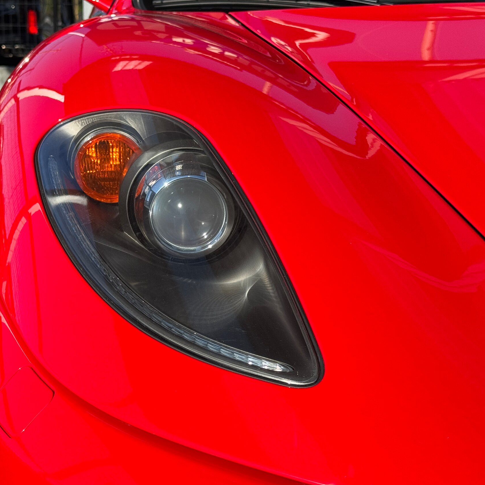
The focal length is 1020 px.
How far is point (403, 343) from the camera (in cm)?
114.6
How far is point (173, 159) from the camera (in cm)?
130.7
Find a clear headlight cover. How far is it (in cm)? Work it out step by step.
Pixel: (174, 242)
Edges: (62, 124), (309, 384)
Size in the image = √((309 - 62)² + (384 - 124)²) = 359 px
True size ≈ 44.9 cm
Distance from the camera = focal length · true size / size in the image = 1020 · 44.9 / 359 = 127.6 cm
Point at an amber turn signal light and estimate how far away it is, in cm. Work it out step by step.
Pixel: (104, 165)
Edges: (89, 196), (119, 133)
Size in the image = √((119 - 89)² + (196 - 133)²) = 70 px
True size ≈ 9.1 cm
Distance from the camera = focal length · true size / size in the image = 1020 · 9.1 / 70 = 132.6 cm
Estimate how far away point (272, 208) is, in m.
1.238
